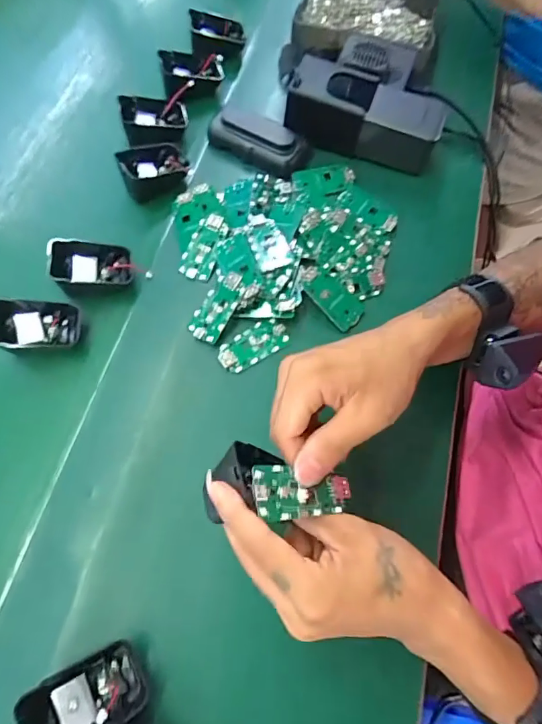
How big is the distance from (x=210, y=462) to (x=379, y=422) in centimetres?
15.4

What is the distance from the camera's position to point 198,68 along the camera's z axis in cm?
51.4

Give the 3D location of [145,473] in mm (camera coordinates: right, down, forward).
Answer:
(-98, 87, 350)

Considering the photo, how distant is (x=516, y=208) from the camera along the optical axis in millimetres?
772

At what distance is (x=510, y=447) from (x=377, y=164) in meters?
0.316

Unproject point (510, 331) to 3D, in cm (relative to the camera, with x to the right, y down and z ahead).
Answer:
(18.1, -2.3, 33.7)

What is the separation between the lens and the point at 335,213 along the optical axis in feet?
1.407

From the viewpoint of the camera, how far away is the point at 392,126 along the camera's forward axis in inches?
17.25

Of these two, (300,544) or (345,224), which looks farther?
(345,224)

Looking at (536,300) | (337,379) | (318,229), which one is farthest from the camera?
(318,229)

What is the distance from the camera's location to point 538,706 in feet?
0.818

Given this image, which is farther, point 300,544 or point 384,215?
point 384,215

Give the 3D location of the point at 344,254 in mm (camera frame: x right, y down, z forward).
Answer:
(69, -101, 418)

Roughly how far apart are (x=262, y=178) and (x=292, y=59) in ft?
0.595

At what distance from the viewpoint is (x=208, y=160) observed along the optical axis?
0.487m

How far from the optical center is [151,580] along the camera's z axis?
323 millimetres

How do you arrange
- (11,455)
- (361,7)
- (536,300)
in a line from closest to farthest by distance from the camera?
(536,300), (361,7), (11,455)

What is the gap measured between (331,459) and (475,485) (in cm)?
22.3

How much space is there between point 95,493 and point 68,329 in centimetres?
14.7

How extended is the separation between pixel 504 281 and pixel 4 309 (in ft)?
1.334

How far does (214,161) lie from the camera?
48.5 cm

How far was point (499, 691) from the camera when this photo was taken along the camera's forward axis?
0.250m

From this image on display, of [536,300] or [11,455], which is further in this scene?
[11,455]
